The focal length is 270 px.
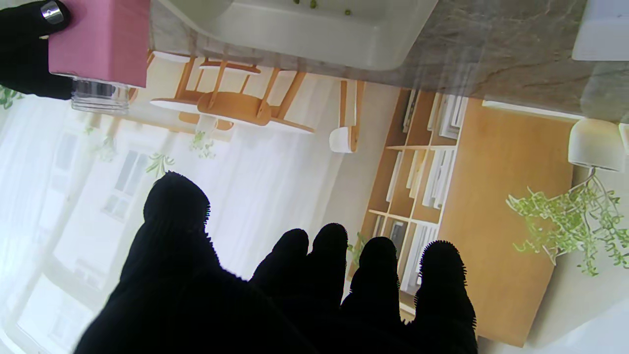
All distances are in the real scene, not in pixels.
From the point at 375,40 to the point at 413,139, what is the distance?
22.0 cm

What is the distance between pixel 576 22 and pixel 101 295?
78.9 centimetres

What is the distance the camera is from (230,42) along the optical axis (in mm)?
308

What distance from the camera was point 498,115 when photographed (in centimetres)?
42.6

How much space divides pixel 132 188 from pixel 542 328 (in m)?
0.767

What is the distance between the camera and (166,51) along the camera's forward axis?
0.618 metres

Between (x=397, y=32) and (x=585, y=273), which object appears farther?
(x=585, y=273)

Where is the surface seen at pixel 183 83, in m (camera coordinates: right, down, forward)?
(-0.282, -0.220, 0.606)

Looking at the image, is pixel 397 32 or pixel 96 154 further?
pixel 96 154

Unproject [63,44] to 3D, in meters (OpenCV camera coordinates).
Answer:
(-0.209, -0.116, 0.225)

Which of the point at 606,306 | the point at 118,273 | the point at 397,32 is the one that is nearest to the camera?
the point at 397,32

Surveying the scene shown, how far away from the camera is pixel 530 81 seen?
32.9cm

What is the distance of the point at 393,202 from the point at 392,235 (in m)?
0.052

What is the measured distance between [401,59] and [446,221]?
267mm

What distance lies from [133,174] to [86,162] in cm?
16.5

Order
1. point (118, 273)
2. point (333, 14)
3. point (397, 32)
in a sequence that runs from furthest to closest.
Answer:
1. point (118, 273)
2. point (333, 14)
3. point (397, 32)

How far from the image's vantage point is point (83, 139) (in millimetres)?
656

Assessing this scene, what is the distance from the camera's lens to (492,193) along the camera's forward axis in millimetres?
400

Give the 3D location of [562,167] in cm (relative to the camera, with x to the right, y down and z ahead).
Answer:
(37.5, -1.9, 38.9)

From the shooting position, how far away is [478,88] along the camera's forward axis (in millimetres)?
395

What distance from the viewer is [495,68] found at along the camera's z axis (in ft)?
1.040

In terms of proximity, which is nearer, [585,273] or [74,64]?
[74,64]

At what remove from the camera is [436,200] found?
41.6cm
